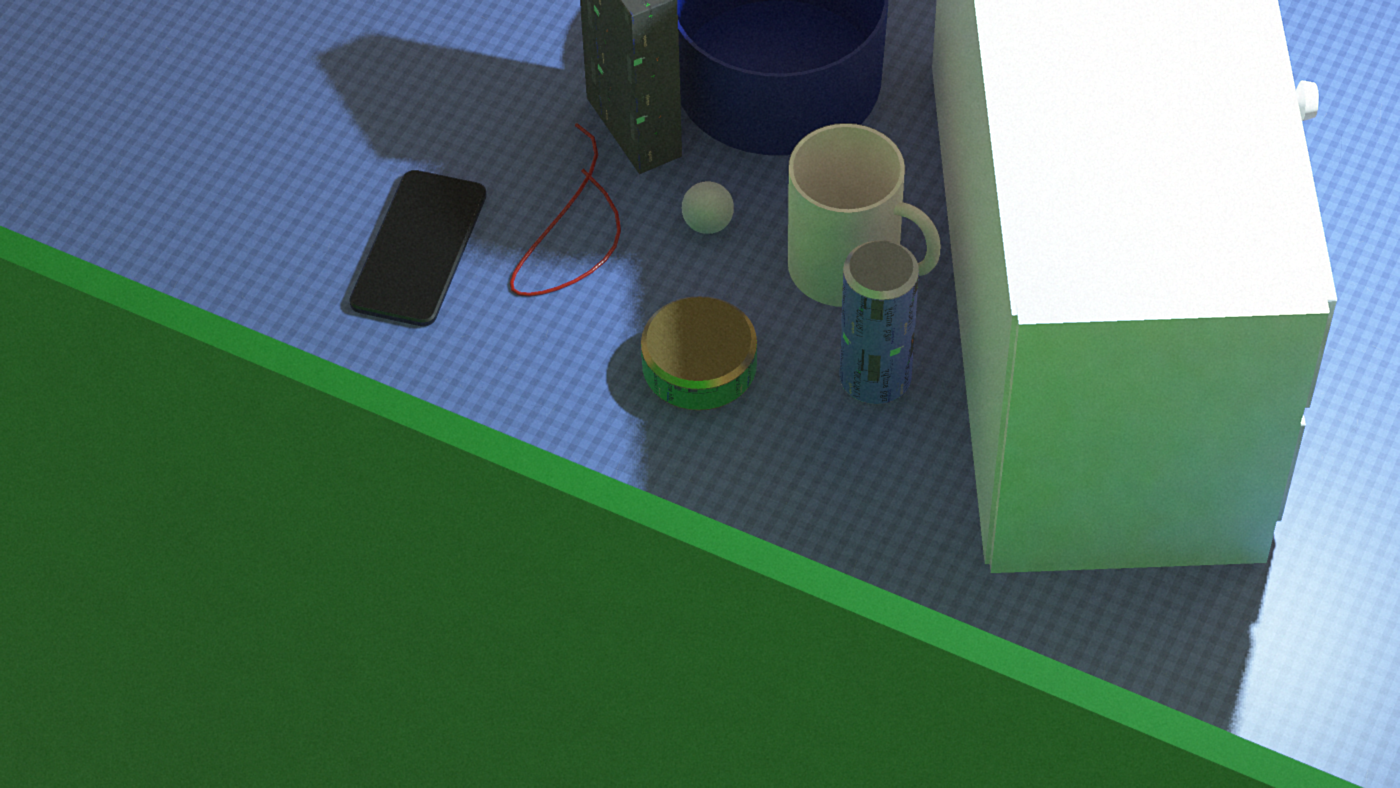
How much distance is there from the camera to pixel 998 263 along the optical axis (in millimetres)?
1982

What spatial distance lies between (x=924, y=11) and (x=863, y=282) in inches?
16.16

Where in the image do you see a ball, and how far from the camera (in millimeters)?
(707, 207), 2296 millimeters

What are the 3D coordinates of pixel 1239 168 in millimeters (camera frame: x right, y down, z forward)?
(352, -147, 1979)

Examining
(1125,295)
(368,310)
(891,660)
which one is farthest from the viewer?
(368,310)

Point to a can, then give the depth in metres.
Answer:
(699,353), 2.216 metres

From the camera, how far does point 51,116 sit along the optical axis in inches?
94.77

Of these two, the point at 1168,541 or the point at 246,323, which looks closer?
the point at 1168,541

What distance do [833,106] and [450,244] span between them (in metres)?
0.313

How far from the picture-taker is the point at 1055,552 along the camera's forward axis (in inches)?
83.59

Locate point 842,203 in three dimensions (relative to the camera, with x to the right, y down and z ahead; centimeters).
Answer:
(10.9, -14.5, 231.2)

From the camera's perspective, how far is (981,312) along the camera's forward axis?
2.104 metres

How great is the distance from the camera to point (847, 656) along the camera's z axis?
5.452ft

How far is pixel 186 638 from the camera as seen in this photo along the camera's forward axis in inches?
81.46

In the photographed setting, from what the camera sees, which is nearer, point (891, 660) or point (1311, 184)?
point (891, 660)

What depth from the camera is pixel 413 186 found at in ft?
7.704

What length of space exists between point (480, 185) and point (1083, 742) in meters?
0.894

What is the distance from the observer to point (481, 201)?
2.340 metres

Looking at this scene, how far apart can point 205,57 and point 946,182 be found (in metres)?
0.607
